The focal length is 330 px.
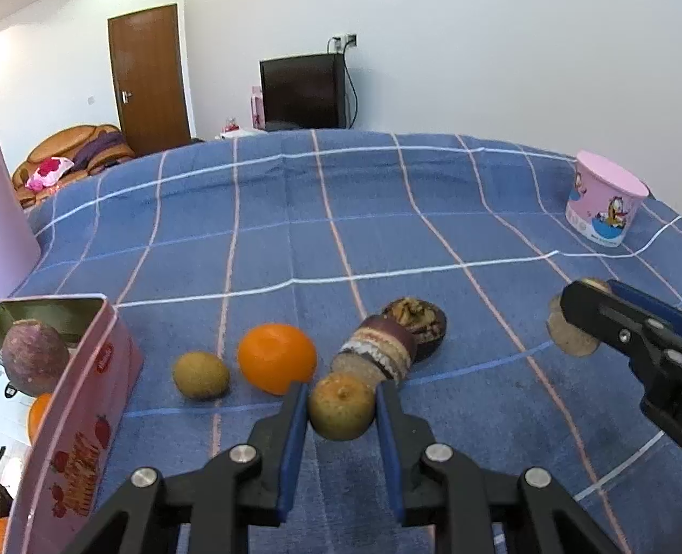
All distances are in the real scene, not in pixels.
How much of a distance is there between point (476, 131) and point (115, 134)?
10.706ft

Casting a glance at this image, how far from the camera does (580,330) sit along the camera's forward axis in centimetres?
11.2

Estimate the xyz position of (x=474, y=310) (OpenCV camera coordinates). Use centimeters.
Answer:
(8.8, 2.1, 20.5)

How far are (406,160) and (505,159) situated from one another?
0.131m

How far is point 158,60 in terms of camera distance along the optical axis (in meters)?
2.883

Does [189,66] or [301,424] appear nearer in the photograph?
[301,424]

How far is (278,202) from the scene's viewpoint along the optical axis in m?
0.314

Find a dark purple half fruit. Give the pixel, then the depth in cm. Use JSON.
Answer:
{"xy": [418, 319], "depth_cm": 16.9}

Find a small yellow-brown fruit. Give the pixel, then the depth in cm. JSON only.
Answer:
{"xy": [341, 407], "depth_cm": 10.4}

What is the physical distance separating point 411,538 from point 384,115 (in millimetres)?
1575

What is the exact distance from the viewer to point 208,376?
14.3 cm

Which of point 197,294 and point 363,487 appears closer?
point 363,487

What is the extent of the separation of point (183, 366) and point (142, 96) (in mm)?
4293

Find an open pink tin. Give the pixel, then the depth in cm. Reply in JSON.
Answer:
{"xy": [76, 414], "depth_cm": 10.4}

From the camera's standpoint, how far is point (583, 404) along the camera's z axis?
13.7 centimetres

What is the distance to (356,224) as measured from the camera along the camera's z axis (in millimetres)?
294

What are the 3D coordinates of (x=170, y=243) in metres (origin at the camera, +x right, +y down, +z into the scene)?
(-0.158, -0.034, 0.278)

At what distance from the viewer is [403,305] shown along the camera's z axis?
0.177 m

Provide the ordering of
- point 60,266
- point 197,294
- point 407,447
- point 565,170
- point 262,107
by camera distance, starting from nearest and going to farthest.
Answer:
point 407,447 → point 197,294 → point 60,266 → point 565,170 → point 262,107

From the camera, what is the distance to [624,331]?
84 mm
